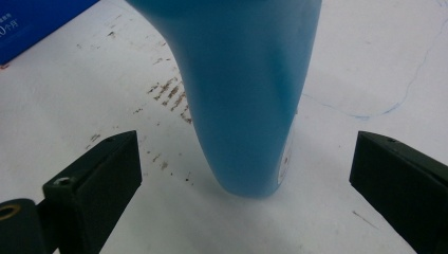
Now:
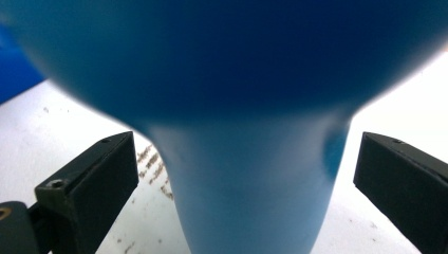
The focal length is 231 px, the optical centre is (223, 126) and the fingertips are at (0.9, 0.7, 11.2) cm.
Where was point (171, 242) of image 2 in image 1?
[189, 155]
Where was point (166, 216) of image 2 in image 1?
[185, 136]
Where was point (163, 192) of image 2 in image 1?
[182, 117]
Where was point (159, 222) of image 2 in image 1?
[179, 139]
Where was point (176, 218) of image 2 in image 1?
[195, 136]
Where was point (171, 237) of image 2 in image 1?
[189, 151]
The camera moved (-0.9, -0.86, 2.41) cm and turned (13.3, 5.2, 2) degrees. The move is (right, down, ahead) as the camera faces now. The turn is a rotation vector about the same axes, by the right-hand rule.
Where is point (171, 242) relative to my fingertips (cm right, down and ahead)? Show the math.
Same point in image 1: (189, 155)
Lens distortion: small
With the camera's turn undone = (189, 155) rotated by (-13.3, -5.2, -2) degrees = (167, 215)
Shift in y = 215 - 242 = -27 px
Pixels from centre = 215 - 126 = 89 px
Depth = (focal length × move down - pixels from centre × move ahead) / shift = (231 × (-0.86) - 89 × 2.41) / (-27) = (-198.66 - 214.49) / (-27) = -413.15 / (-27) = 15.3 cm
Right of the camera = (x - centre x) × depth / focal length = (171 - 223) × 15.3 / 231 = -3.4 cm
Down from the camera = (y - centre y) × depth / focal length = (242 - 126) × 15.3 / 231 = 7.7 cm
From the fingertips = (right, down, depth) - fingertips = (-3.4, 7.7, 15.3) - (0.9, 0.7, 11.2) = (-4.3, 7.0, 4.1) cm
Would closing now pinch that exact spot? no
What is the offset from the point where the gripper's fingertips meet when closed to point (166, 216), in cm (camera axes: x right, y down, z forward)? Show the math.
Same point in image 1: (185, 136)
Lens distortion: small
With the camera's turn undone = (185, 136) rotated by (-13.3, -5.2, -2) degrees = (162, 194)
Shift in y = 194 - 216 = -22 px
Pixels from centre = 194 - 126 = 68 px
Depth = (focal length × move down - pixels from centre × move ahead) / shift = (231 × (-0.86) - 68 × 2.41) / (-22) = (-198.66 - 163.88) / (-22) = -362.54 / (-22) = 16.5 cm
Right of the camera = (x - centre x) × depth / focal length = (166 - 223) × 16.5 / 231 = -4.1 cm
Down from the camera = (y - centre y) × depth / focal length = (216 - 126) × 16.5 / 231 = 6.4 cm
From the fingertips = (right, down, depth) - fingertips = (-4.1, 6.4, 16.5) - (0.9, 0.7, 11.2) = (-5.0, 5.7, 5.3) cm
Would closing now pinch that exact spot? no
